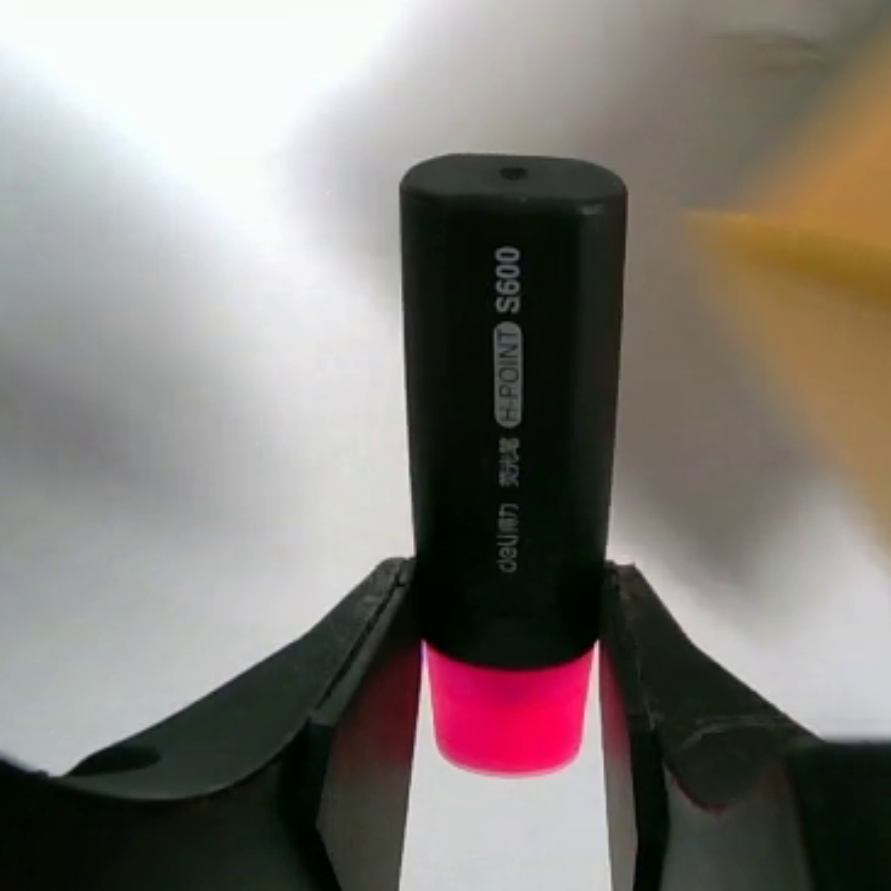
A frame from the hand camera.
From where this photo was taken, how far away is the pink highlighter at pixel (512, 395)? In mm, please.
119 millimetres
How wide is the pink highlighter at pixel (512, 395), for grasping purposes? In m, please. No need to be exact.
0.03 metres
